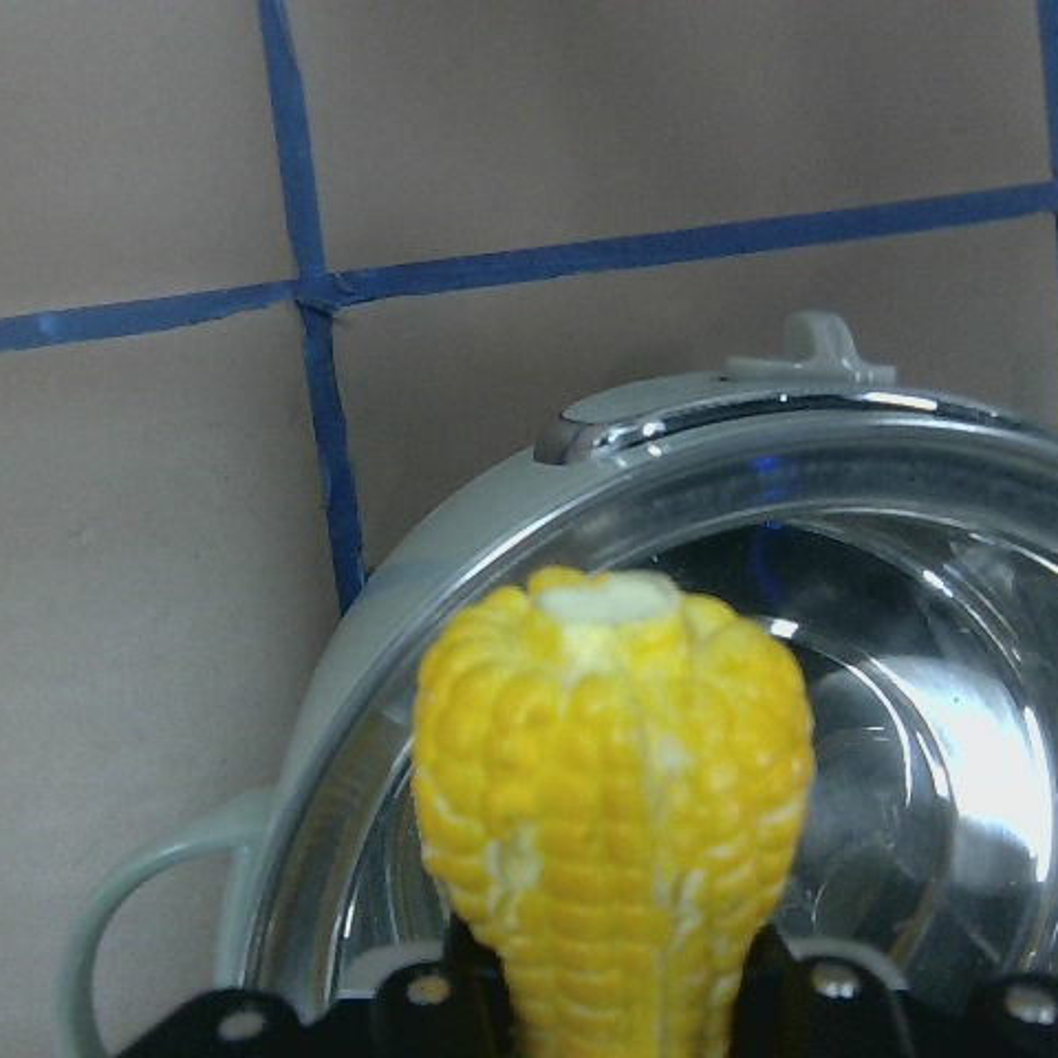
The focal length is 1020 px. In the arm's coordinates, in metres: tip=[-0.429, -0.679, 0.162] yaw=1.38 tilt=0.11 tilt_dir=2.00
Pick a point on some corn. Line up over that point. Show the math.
Corn: pixel (613, 728)
Where the gripper would land: (594, 899)
Gap right in the image ≈ -0.003 m
Gap up in the image ≈ 0.036 m
Image right, in the arm's axes = (cos(yaw), sin(yaw)) = (cos(1.38), sin(1.38)) = (0.190, 0.982)
Image up, in the arm's axes = (-sin(yaw), cos(yaw)) = (-0.982, 0.190)
Move = gap right × image right + gap up × image up = -0.003 × (0.190, 0.982) + 0.036 × (-0.982, 0.190) = (-0.036, 0.004) m
Target = tip + move = (-0.429, -0.679) + (-0.036, 0.004) = (-0.465, -0.675) m
Distance to move = √((-0.036)² + 0.004²) = 0.036 m
Lined up already (within 0.02 m)? 0.036 ≥ 0.02, so no
